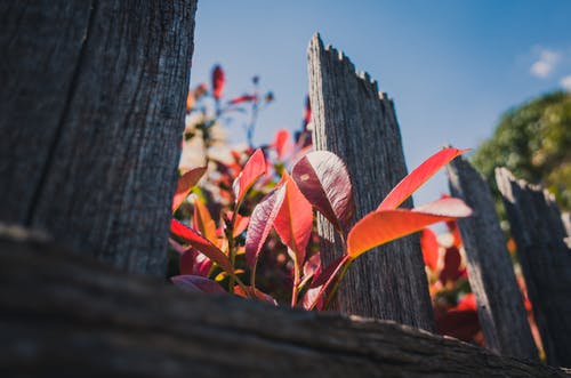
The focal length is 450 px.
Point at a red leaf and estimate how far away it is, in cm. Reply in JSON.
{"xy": [400, 224], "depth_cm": 28.1}
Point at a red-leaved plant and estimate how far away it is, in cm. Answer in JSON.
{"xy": [297, 224], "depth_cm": 36.6}
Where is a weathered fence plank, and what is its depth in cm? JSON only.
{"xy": [370, 181], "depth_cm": 49.2}
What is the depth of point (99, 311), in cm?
19.4
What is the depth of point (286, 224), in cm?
36.7
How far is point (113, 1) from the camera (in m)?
0.325
